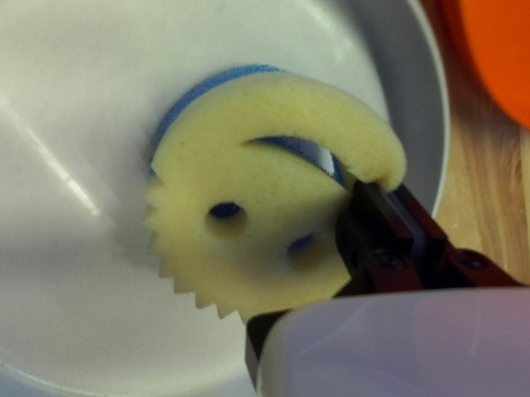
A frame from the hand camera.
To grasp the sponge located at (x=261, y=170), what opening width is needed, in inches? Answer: Around 2.9 inches, I'd say.
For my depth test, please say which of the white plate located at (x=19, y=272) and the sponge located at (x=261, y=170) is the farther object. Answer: The white plate is the more distant one.
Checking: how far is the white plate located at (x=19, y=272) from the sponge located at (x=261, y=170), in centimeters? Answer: Somewhere around 11.6 centimeters.
